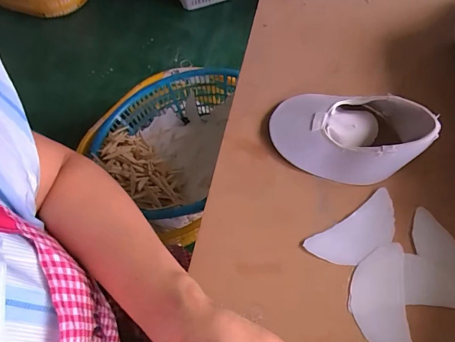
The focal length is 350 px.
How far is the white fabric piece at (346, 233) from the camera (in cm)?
35.7
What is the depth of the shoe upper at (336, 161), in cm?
38.8
